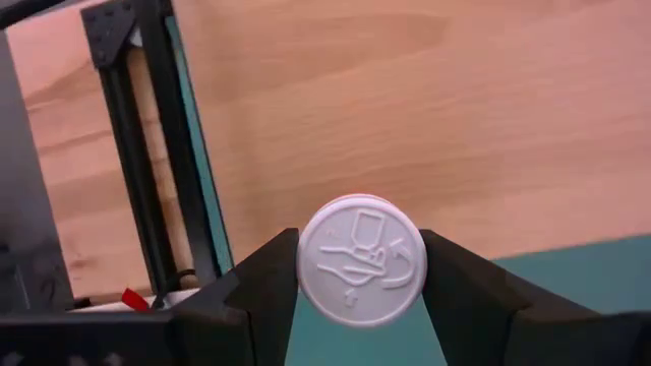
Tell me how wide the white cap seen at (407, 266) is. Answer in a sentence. My estimate is 3.6 centimeters.
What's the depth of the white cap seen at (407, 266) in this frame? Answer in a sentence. It's about 9.1 centimeters away.
